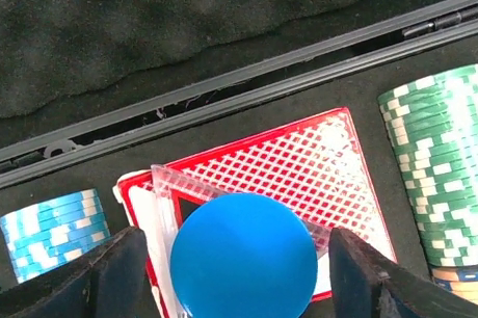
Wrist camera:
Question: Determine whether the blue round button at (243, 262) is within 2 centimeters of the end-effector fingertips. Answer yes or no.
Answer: yes

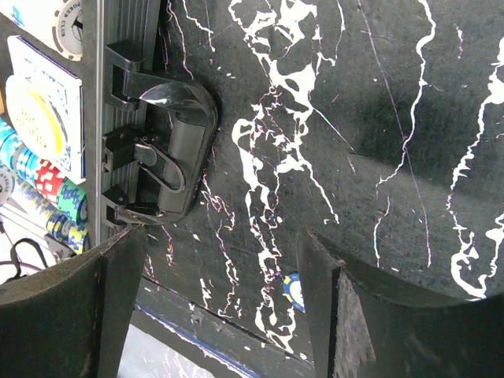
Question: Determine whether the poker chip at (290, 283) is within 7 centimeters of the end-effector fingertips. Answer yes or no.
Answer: no

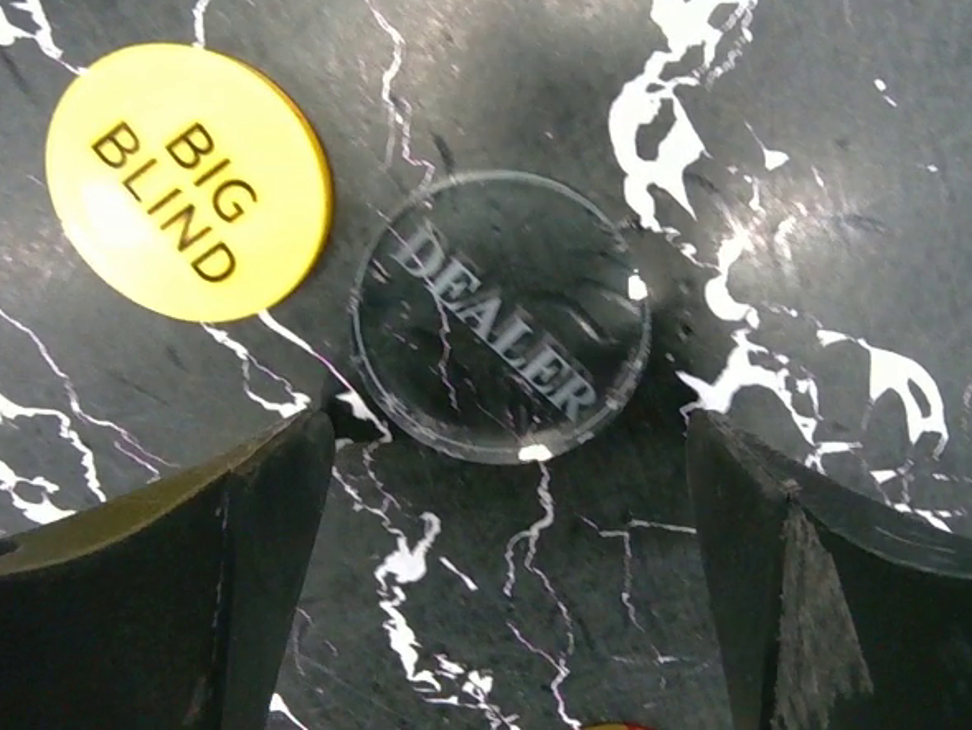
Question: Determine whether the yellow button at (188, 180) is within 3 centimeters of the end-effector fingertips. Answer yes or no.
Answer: no

